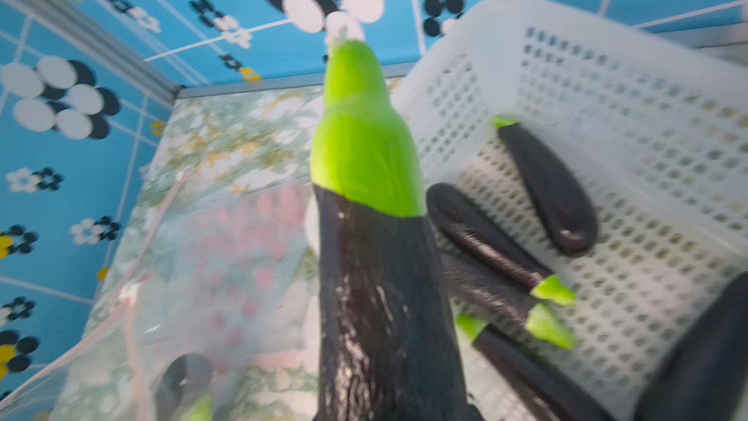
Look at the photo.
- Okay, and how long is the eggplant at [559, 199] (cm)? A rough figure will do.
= 12
